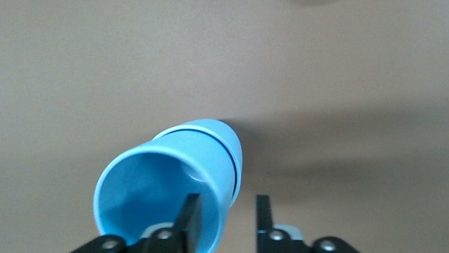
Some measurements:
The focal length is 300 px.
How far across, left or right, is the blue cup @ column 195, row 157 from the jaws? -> left: 2.1 cm
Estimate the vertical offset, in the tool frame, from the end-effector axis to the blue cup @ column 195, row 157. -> up: 2.7 cm
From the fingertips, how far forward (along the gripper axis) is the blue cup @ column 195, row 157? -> 1.5 cm
